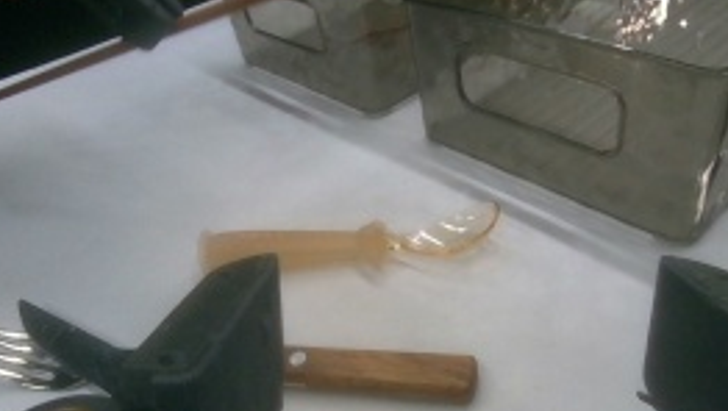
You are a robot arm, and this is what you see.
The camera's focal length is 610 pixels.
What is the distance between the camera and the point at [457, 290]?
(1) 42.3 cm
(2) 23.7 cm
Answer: (2) 23.7 cm
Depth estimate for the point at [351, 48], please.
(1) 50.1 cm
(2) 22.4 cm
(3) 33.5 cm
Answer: (3) 33.5 cm
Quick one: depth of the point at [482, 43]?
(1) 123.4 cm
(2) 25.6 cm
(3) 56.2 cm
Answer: (2) 25.6 cm
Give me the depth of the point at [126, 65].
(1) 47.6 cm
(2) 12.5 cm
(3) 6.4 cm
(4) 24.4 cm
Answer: (1) 47.6 cm
